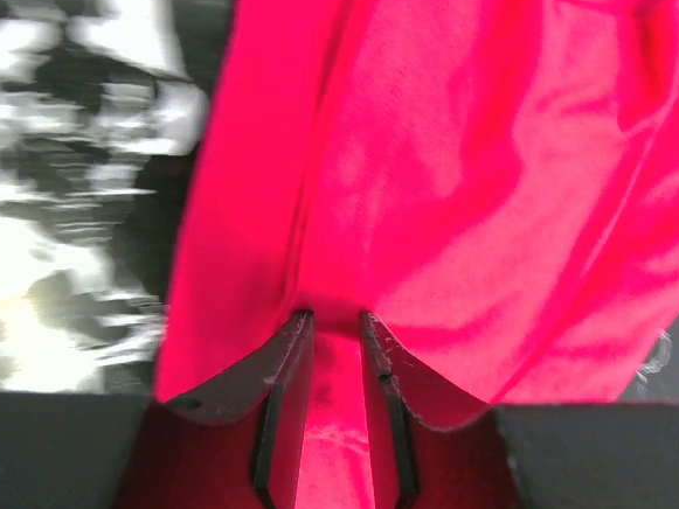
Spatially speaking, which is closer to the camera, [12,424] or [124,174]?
[12,424]

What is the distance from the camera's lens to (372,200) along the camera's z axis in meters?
0.136

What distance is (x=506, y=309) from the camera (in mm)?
161

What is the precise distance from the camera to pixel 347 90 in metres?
0.125

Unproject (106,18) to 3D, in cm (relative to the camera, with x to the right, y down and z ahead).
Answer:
(-5.7, -5.8, 11.1)

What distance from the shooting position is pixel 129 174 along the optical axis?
4.78 inches

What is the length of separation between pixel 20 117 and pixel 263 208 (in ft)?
0.205

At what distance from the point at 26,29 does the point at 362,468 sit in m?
0.164

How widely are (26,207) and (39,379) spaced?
0.049 meters

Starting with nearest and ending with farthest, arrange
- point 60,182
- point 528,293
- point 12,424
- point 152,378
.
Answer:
point 12,424
point 60,182
point 152,378
point 528,293

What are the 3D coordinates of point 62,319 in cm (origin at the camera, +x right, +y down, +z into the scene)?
(-7.7, 1.8, 12.4)

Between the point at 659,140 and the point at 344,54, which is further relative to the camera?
the point at 659,140

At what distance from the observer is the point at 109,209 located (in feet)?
0.399

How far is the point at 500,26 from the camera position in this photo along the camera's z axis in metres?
0.135

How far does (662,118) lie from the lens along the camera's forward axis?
0.161m

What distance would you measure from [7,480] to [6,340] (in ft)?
0.374

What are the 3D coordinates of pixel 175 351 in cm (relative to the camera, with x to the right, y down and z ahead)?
(-5.0, 3.0, 13.8)

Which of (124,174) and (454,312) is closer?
(124,174)

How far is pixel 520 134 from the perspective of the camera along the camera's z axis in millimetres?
144

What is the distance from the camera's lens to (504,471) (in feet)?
0.118

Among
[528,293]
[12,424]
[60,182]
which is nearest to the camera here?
[12,424]

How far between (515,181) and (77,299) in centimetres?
13.7
